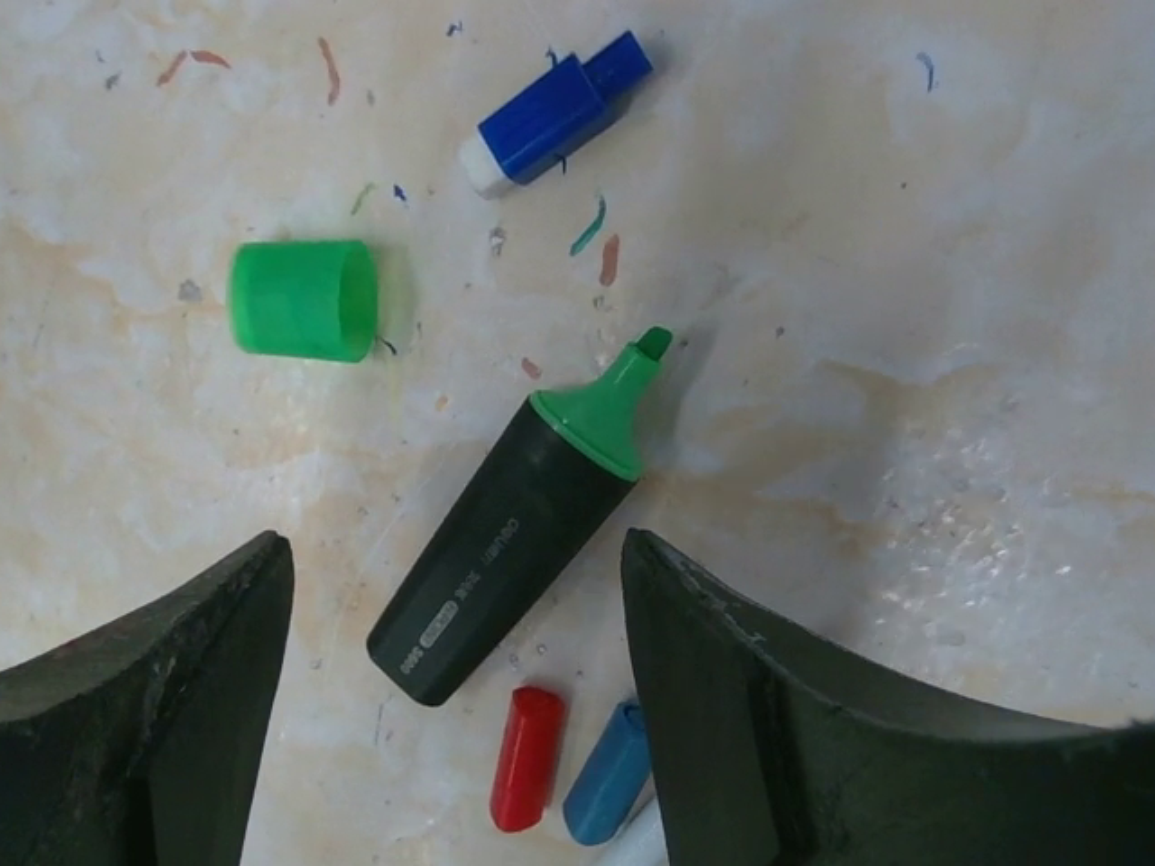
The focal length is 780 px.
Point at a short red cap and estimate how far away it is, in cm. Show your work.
Location: (533, 726)
Edge pixels: (498, 755), (555, 766)
Apparent span = √((555 − 498)² + (766 − 755)²) = 58 px
True span ≈ 1.3 cm
Depth = focal length × true span ÷ apparent span = 780 × 1.3 ÷ 58 = 17.5 cm
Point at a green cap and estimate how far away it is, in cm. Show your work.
Location: (305, 280)
Edge pixels: (230, 301), (376, 301)
Apparent span = 376 − 230 = 146 px
True span ≈ 3.3 cm
Depth = focal length × true span ÷ apparent span = 780 × 3.3 ÷ 146 = 17.6 cm
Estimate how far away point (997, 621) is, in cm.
14.1
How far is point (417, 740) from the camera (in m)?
0.193
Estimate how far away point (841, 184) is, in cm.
14.1
